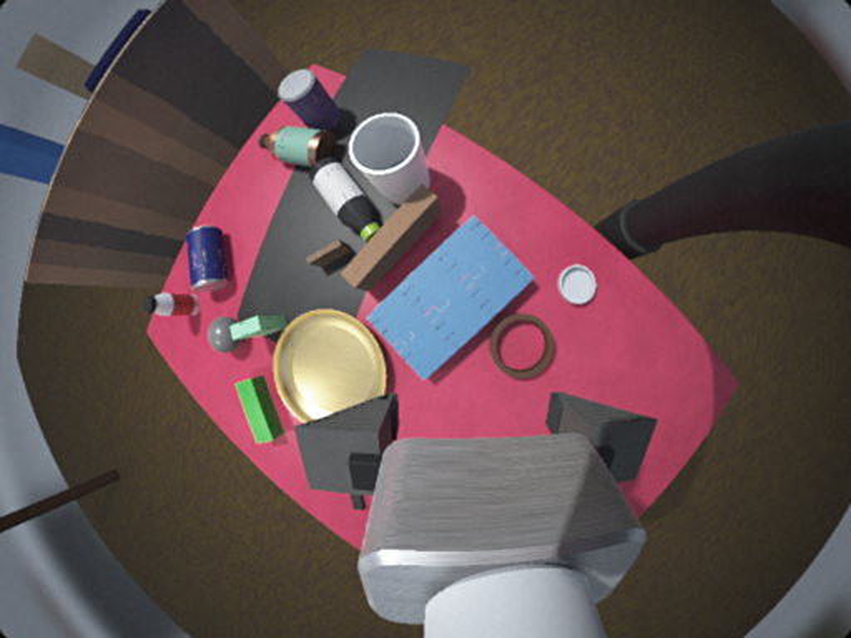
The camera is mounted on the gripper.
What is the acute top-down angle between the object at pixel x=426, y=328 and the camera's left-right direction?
43 deg
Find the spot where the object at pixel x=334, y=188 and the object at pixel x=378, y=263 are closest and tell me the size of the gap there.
1.4cm
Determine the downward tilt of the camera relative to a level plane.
82 deg
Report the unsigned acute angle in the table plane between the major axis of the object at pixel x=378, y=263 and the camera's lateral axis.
47 deg
